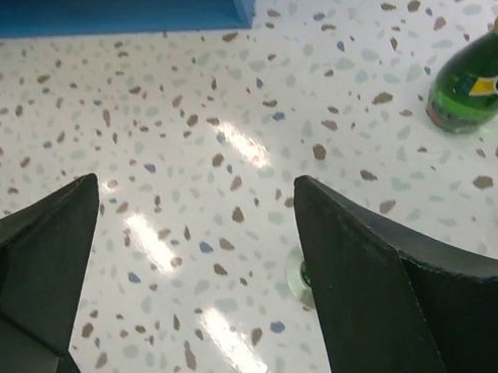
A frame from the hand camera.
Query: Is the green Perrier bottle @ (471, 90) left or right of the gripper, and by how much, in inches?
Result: That's 9.9 inches right.
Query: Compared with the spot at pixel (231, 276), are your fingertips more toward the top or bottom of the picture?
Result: The fingertips are closer to the top edge than the spot at pixel (231, 276).
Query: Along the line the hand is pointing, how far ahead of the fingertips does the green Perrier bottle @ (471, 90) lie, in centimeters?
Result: Roughly 18.2 centimeters.
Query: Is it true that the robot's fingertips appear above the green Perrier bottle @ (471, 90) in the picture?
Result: No.
